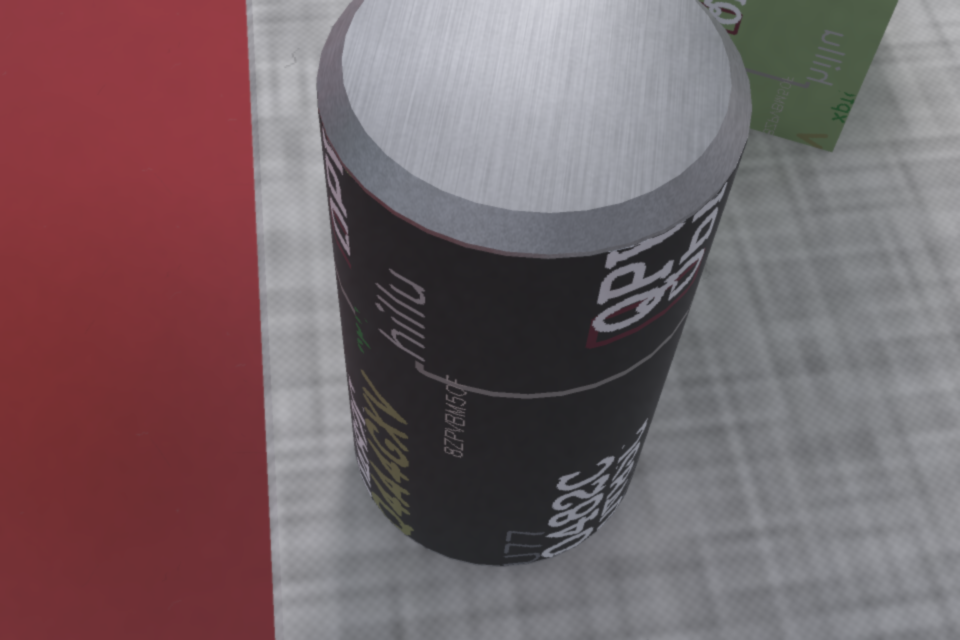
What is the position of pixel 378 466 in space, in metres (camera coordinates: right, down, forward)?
(-0.021, 0.030, 0.240)

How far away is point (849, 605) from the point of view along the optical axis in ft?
0.84

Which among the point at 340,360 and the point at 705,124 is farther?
the point at 340,360

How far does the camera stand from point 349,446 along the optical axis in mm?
273

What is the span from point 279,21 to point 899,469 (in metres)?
0.22

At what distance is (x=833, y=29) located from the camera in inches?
11.66

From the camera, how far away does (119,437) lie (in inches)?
41.73

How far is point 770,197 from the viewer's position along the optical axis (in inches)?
12.59

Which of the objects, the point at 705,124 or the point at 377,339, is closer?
the point at 705,124

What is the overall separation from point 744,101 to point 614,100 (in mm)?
20

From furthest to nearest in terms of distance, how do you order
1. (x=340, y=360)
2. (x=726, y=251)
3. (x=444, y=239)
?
(x=726, y=251) → (x=340, y=360) → (x=444, y=239)

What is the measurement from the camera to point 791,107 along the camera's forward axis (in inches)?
12.65

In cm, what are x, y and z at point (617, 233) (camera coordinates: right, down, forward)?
(1.9, -1.2, 16.0)

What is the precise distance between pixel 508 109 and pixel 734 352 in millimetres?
143

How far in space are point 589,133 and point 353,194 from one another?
0.04 metres

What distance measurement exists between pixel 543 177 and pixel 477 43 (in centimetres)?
2.8

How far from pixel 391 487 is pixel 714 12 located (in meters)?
0.15

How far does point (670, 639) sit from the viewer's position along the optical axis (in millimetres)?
250

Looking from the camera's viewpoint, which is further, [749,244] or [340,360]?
[749,244]

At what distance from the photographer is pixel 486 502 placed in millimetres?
226

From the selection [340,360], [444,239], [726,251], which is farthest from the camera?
[726,251]

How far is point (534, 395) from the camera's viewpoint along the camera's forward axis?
0.19 m

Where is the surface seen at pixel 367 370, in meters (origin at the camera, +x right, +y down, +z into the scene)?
(-0.020, 0.009, 0.210)
